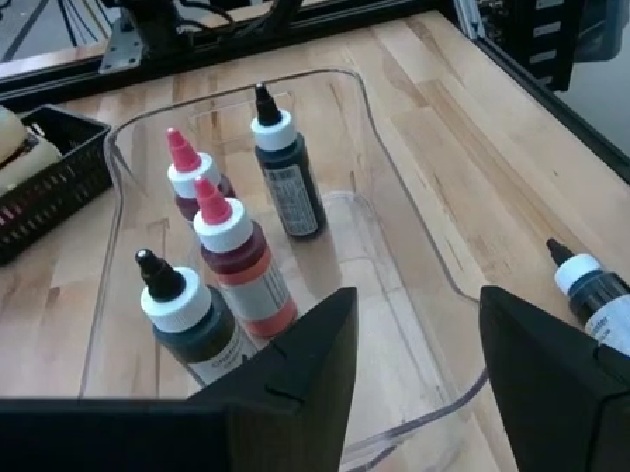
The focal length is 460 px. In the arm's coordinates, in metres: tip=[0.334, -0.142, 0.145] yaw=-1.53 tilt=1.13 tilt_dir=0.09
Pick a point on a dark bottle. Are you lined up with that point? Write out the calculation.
Dark bottle: at (197, 329)
Where the gripper would land if lowered straight down: below the picture
Gap right in the picture: about -0.104 m
Gap up in the picture: about 0.049 m
Picture right, in the arm's axes = (cos(yaw), sin(yaw)) = (cos(-1.53), sin(-1.53)) = (0.041, -0.999)
Picture up, in the arm's axes = (-sin(yaw), cos(yaw)) = (0.999, 0.041)
Move = gap right * picture right + gap up * picture up = -0.104 * (0.041, -0.999) + 0.049 * (0.999, 0.041) = (0.045, 0.106) m
New position = tip + move = (0.334, -0.142) + (0.045, 0.106) = (0.379, -0.036) m
Distance to move = sqrt(0.045^2 + 0.106^2) = 0.115 m
Lined up (within 0.02 m)? 0.115 >= 0.02, so no
